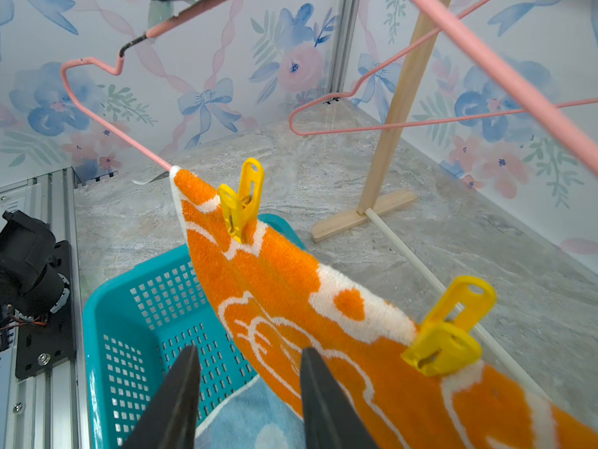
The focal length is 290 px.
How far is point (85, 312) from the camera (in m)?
0.322
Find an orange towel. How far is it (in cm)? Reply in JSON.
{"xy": [288, 305], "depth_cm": 17.1}
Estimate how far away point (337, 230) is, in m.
0.506
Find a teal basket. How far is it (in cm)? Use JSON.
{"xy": [147, 313], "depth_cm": 38.4}
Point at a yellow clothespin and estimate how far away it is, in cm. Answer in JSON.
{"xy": [239, 204], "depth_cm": 15.9}
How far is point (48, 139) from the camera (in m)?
0.601
